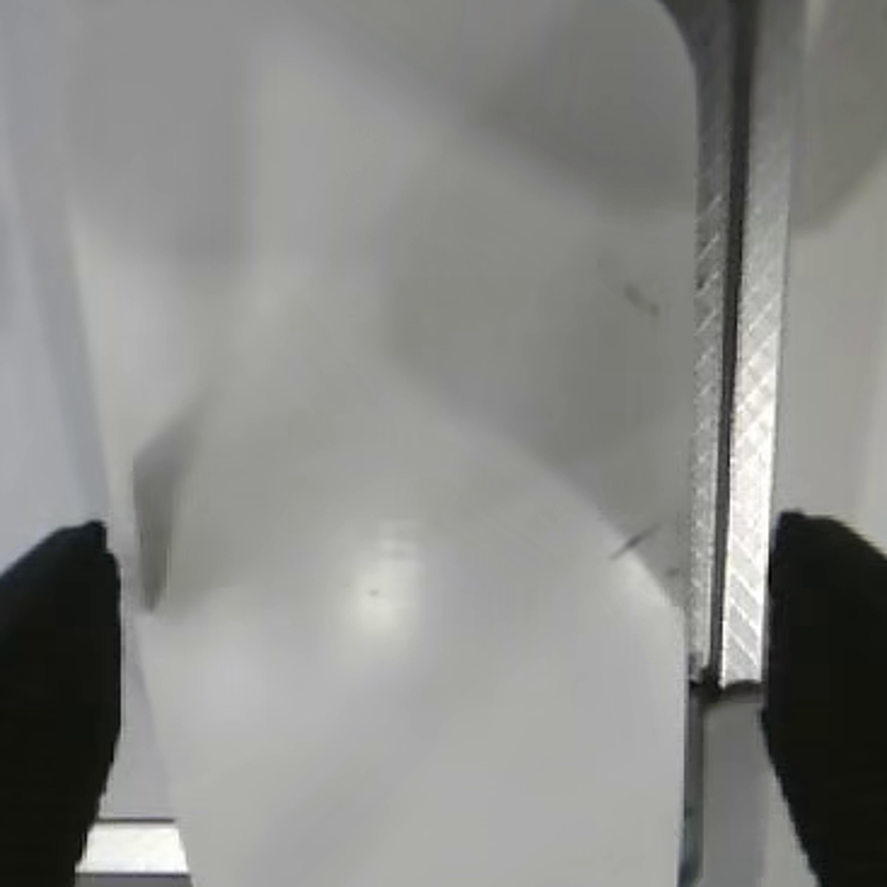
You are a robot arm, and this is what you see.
Fingertips: closer than 3 centimeters to the eraser at x=395, y=467? Reply YES or NO.
=> YES
